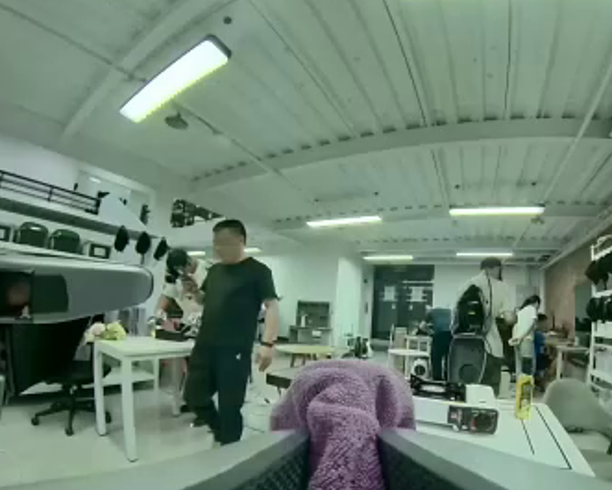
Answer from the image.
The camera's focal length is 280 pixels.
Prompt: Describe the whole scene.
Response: This is a bright indoor workspace with a pale metal ceiling and long lights. A gripper holds a bunched-up fabric in the foreground, and several people are standing around the room among white tables and other equipment. Shelves line the left side, and a dark office chair stands near one of the tables.

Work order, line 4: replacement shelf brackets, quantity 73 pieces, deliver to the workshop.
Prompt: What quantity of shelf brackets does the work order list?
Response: The work order lists 73 pieces.

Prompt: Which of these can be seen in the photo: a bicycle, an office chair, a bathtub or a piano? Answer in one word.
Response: Chair

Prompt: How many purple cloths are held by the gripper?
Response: Just one.

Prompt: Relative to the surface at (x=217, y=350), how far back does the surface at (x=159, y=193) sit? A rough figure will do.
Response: By about 2.4 metres.

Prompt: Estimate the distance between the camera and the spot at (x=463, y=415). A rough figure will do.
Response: Roughly 0.6 metres.

